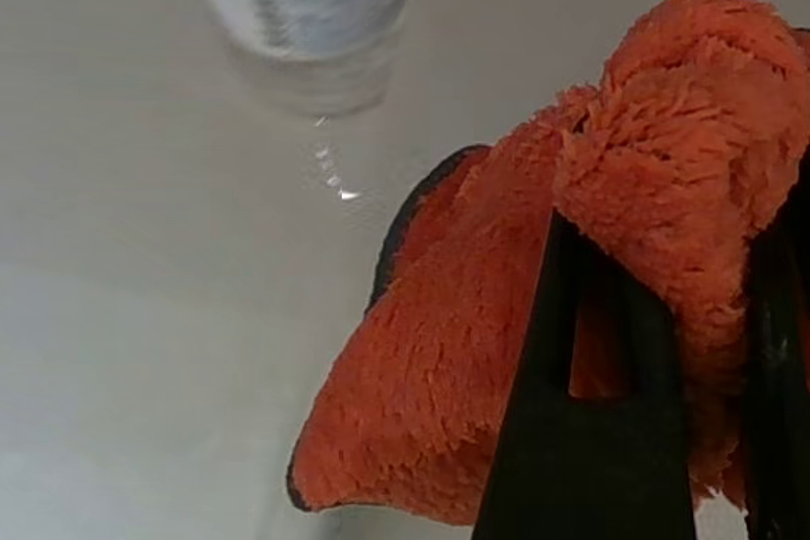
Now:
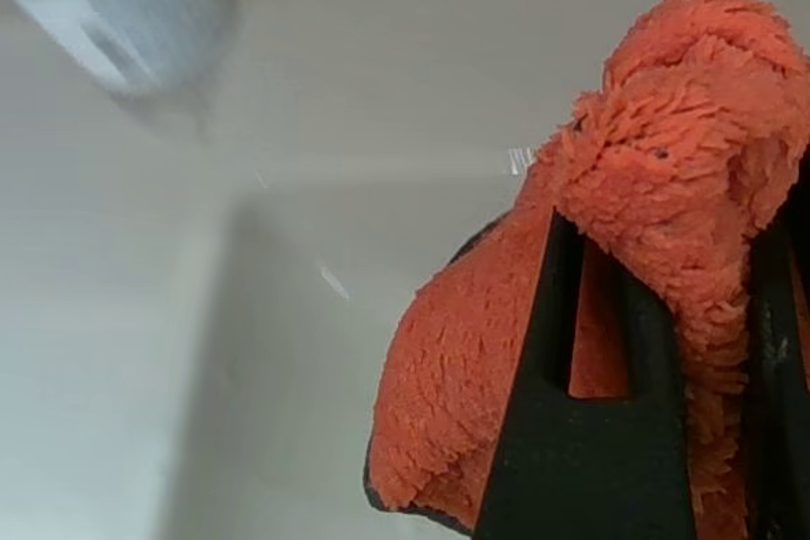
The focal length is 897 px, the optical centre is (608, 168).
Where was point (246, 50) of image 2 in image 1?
[403, 47]
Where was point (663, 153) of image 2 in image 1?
moved
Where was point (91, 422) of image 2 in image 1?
[152, 433]
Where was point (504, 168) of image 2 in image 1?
hidden
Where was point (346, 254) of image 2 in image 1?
hidden
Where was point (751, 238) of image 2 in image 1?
on the gripper
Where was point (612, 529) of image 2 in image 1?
on the gripper
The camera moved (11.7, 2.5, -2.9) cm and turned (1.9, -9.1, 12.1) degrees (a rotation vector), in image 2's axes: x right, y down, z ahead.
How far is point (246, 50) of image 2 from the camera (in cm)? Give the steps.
Match in image 1: (403, 47)
Lens distortion: small
With the camera's turn undone = (403, 47) rotated by (-1.9, 9.1, -12.1) degrees = (531, 109)
Shift in x = 531 − 246 = 285 px
Pixels from centre = 531 − 608 = -77 px
Depth = (focal length × move right − pixels from centre × move ahead) ÷ shift = (897 × 11.7 − (-77) × (-2.9)) ÷ 285 = (10494.9 − 223.3) ÷ 285 = 10271.6 ÷ 285 = 36.0 cm
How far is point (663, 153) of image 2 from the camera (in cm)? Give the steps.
Match in image 1: it moved, so can't triangulate
Depth ≈ 9.1 cm
